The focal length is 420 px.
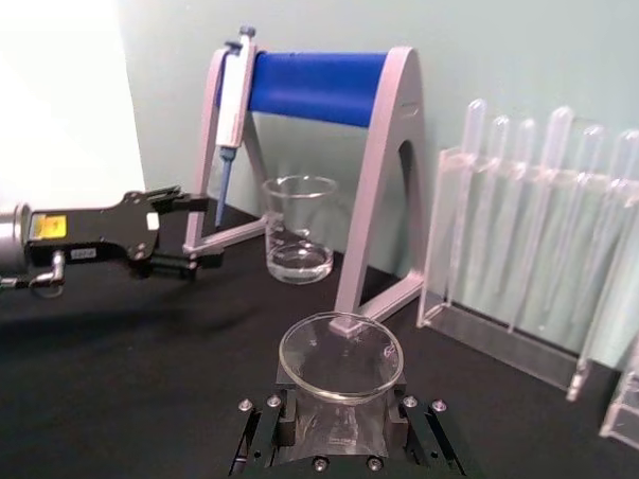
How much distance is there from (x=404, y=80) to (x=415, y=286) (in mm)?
238

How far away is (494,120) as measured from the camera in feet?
1.159

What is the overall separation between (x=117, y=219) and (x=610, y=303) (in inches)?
17.46

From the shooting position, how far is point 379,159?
37.2 cm

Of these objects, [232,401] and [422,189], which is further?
[422,189]

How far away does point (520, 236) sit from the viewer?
41.1cm

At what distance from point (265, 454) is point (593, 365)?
0.393 meters

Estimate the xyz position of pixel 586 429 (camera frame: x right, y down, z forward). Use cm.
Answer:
(20.7, 14.7, 32.1)

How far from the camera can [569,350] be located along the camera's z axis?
0.412m

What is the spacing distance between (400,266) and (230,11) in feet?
1.529

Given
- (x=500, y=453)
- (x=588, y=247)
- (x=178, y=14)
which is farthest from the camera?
(x=178, y=14)

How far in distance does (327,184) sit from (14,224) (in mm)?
331

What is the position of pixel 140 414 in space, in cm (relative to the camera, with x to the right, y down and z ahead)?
(-14.1, 13.8, 32.7)

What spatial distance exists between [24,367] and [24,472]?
0.122 metres

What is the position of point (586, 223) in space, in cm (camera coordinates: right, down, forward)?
(23.6, -1.5, 36.6)

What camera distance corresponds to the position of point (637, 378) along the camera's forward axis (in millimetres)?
349

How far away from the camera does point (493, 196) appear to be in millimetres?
415

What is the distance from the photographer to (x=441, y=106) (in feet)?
1.441

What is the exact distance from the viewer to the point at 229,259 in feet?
1.905

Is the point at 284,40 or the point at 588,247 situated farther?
the point at 284,40

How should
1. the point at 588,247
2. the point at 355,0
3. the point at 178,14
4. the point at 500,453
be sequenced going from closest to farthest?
the point at 500,453 → the point at 588,247 → the point at 355,0 → the point at 178,14

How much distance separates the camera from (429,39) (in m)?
0.427

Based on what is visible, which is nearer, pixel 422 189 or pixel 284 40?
pixel 422 189
